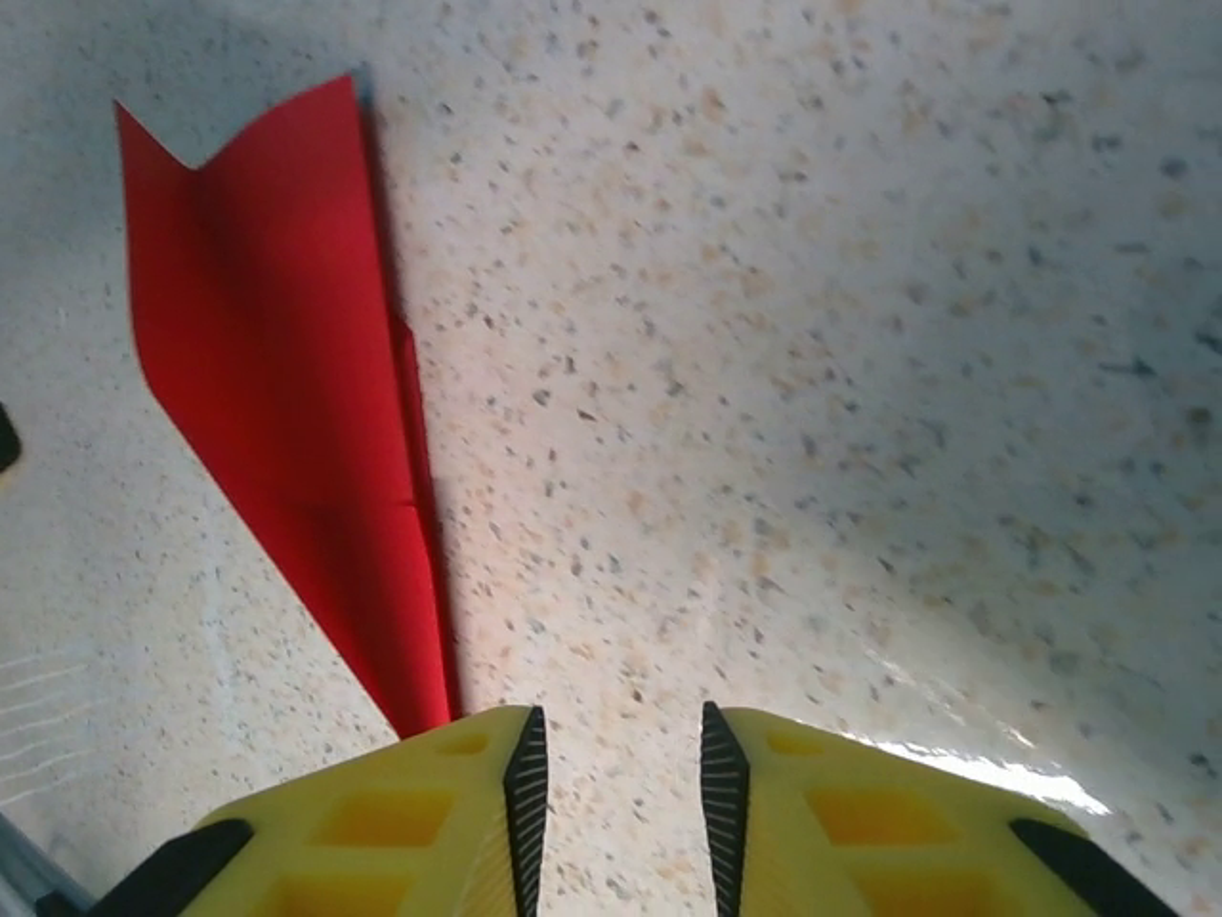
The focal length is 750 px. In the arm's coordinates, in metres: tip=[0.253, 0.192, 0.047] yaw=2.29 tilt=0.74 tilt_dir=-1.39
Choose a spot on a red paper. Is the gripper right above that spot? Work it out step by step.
Red paper: at (260, 306)
Spot straight below the gripper: (773, 652)
Error right in the image ~ -0.140 m
Error up in the image ~ 0.067 m
Image right, in the arm's axes = (cos(yaw), sin(yaw)) = (cos(2.29), sin(2.29)) = (-0.659, 0.752)
Image up, in the arm's axes = (-sin(yaw), cos(yaw)) = (-0.752, -0.659)
Move = error right * image right + error up * image up = -0.140 * (-0.659, 0.752) + 0.067 * (-0.752, -0.659) = (0.042, -0.149) m
New position = tip + move = (0.253, 0.192) + (0.042, -0.149) = (0.295, 0.043) m
Distance to move = sqrt(0.042**2 + (-0.149)**2) = 0.155 m
Lined up (within 0.02 m)? 0.155 >= 0.02, so no
